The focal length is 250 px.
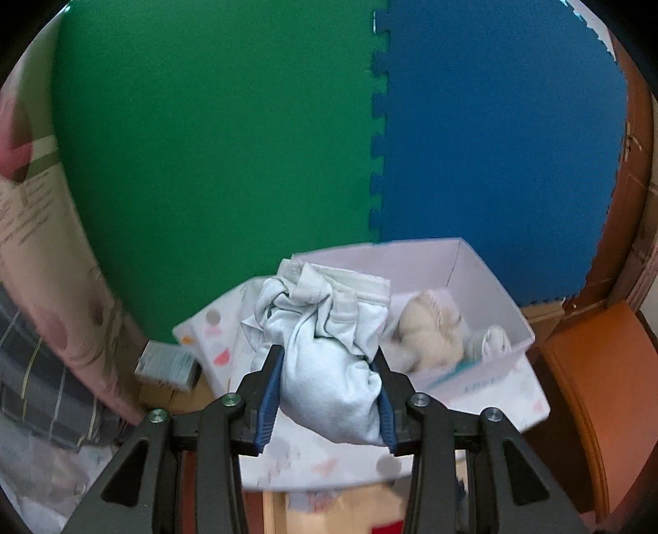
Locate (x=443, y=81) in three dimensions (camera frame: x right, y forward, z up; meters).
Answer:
(0.221, 0.321, 0.376)

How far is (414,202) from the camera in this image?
19.23 inches

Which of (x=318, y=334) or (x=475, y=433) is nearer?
(x=475, y=433)

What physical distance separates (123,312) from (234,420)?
648mm

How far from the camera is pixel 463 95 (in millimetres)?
333

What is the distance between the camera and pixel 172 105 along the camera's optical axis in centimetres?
31.2

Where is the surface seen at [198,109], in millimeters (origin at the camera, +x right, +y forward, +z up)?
(-225, 330, 308)

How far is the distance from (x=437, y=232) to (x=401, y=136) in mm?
237

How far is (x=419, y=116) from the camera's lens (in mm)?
372

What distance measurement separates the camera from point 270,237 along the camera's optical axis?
508mm

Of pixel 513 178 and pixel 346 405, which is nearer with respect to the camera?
pixel 346 405

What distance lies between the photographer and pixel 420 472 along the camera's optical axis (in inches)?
1.92

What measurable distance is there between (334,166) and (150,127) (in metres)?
0.373

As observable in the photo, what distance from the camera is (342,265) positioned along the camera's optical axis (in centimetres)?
41.1

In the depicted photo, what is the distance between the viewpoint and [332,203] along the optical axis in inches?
18.92

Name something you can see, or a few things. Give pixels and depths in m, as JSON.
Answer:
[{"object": "blue foam mat", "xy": [493, 144], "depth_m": 0.391}, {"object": "white cardboard box", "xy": [473, 263], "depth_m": 0.369}, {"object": "cream-coloured garment", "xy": [428, 333], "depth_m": 0.317}, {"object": "green foam mat", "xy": [214, 144], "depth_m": 0.377}]

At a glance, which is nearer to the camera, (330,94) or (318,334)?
(318,334)

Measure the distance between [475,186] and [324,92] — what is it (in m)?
0.370
